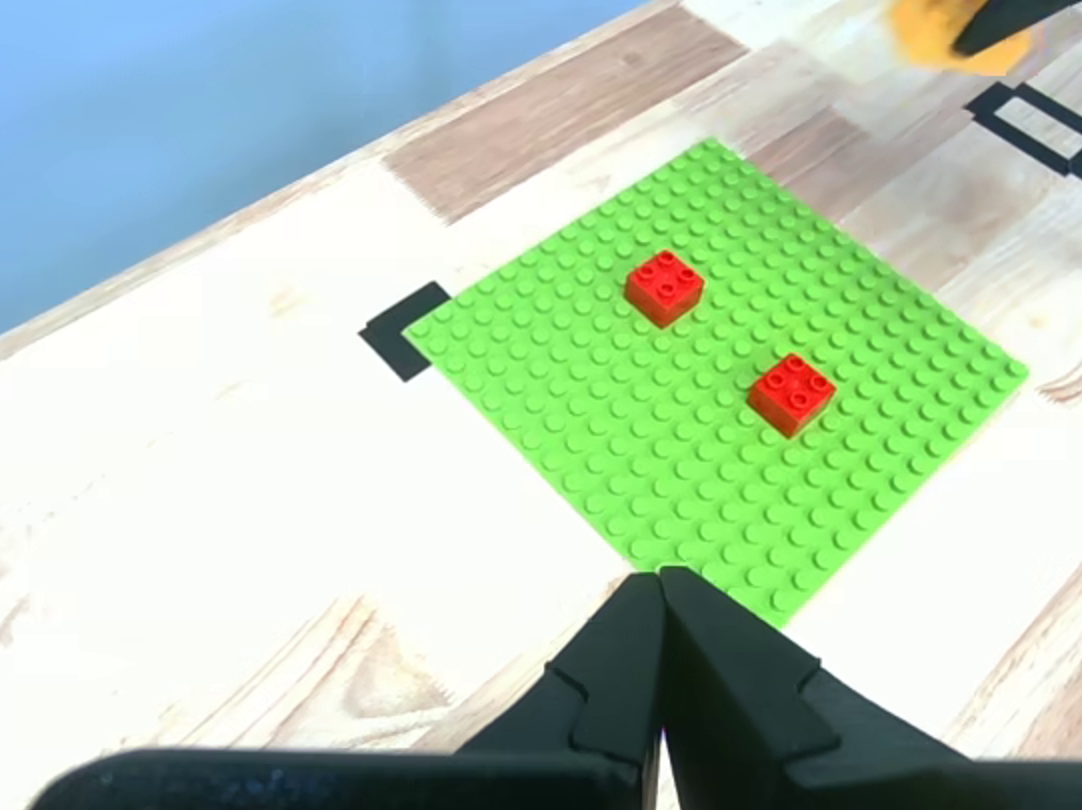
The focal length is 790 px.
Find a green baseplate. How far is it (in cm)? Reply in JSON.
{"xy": [613, 413], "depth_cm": 41.7}
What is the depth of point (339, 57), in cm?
100.1
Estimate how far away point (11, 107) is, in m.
0.777
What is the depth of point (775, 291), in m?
0.465
